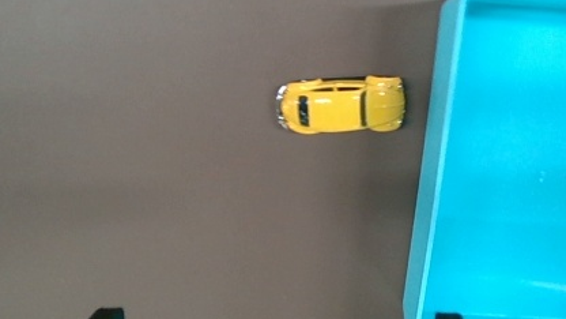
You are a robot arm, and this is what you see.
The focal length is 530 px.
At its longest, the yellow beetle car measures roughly 4 inches.
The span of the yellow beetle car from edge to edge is 2 inches.
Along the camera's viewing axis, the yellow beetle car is 17 inches out.
